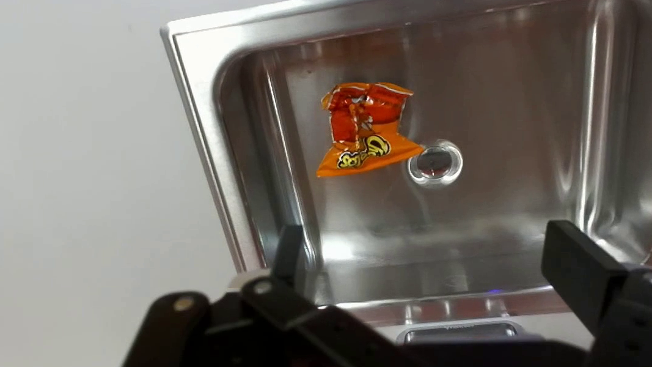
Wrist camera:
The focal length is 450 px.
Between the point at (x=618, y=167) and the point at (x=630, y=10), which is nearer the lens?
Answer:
The point at (x=630, y=10) is closer to the camera.
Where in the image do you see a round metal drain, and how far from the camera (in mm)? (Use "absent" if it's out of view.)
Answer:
(x=435, y=163), 547 mm
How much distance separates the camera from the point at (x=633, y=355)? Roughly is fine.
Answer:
That's 80 mm.
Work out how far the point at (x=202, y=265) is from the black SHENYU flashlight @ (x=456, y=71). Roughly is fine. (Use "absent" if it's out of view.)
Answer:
absent
